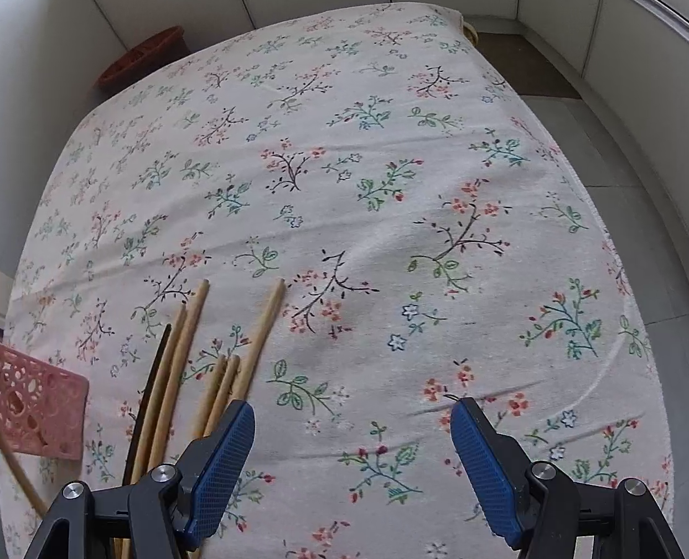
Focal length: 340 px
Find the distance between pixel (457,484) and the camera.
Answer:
Around 13.3 cm
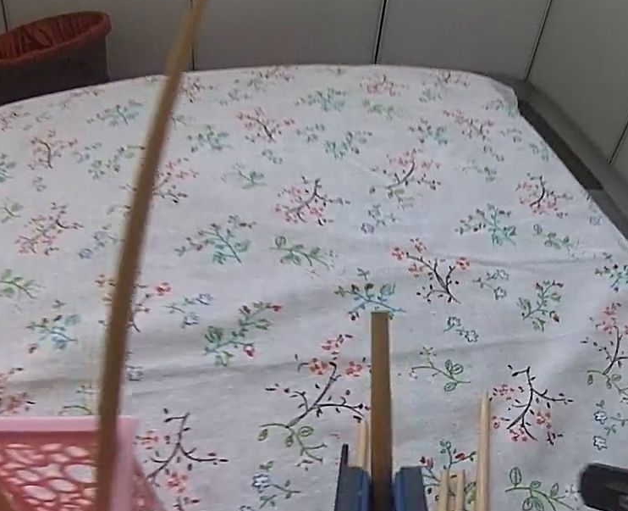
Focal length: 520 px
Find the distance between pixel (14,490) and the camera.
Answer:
Around 17.2 cm
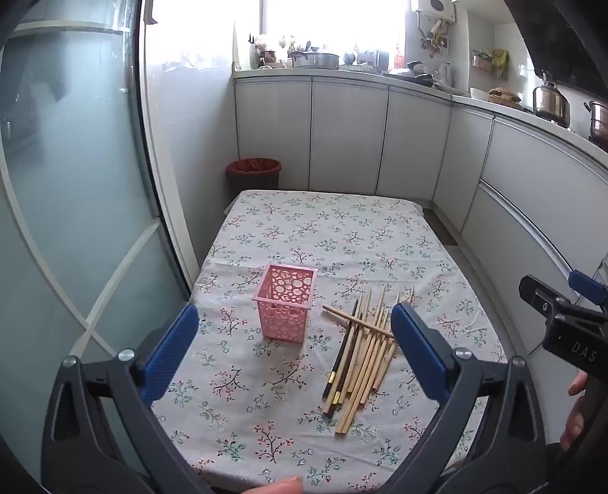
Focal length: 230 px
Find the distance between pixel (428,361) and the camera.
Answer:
Around 6.9 cm
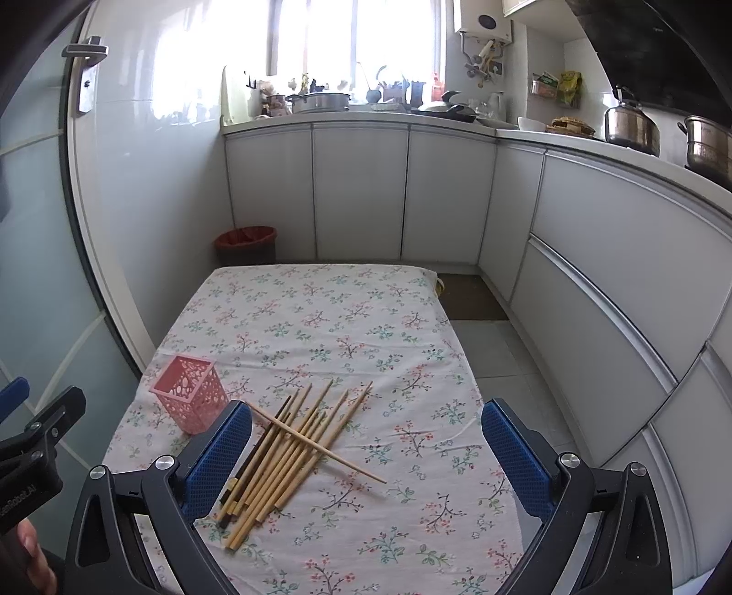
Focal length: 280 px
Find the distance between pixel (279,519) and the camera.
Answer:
Around 25.9 cm
